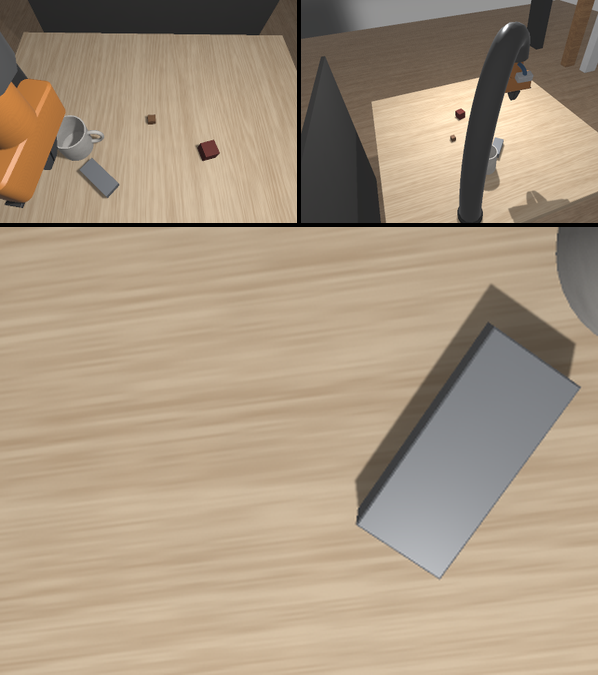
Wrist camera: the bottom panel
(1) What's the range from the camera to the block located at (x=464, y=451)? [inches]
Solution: 15.0 inches
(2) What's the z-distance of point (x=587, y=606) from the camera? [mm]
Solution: 418 millimeters
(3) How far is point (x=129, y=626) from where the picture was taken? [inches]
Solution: 17.3 inches
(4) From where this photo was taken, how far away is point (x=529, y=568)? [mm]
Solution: 417 millimeters
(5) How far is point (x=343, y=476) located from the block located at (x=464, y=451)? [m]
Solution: 0.060 meters
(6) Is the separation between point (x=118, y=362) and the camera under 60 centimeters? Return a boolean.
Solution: true
